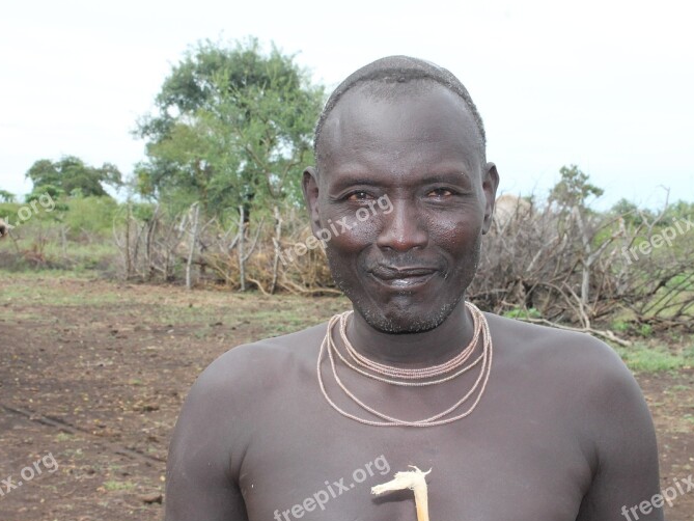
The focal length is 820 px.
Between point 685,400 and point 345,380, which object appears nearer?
point 345,380

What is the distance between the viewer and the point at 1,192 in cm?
2910

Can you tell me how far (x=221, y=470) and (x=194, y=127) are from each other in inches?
1057

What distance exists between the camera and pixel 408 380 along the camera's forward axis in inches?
62.8

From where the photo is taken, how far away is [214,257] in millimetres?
16502

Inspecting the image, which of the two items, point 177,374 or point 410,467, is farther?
point 177,374

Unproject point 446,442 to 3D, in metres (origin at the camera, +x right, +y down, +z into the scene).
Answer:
(0.18, 0.33, 1.50)

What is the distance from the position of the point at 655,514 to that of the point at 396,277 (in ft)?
2.24

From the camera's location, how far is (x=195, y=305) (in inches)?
520

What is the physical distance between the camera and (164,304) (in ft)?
43.5

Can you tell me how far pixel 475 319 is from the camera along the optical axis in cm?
171

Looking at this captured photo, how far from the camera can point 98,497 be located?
4.51 meters

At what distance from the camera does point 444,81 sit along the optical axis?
1.57 metres

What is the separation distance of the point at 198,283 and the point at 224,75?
11639 mm

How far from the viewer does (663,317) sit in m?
9.59

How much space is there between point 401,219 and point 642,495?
2.28 feet

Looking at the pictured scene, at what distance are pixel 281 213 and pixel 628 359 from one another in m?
11.3

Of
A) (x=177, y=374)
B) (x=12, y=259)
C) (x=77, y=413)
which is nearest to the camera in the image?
(x=77, y=413)

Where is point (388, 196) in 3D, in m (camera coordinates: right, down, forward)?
(0.08, -0.12, 1.49)

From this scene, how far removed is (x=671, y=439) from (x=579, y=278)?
4.79 metres

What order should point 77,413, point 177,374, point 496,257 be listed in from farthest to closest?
point 496,257, point 177,374, point 77,413

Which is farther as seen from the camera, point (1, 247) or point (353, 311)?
point (1, 247)

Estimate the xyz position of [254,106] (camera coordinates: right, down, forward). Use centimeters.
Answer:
(-275, -459, 2460)
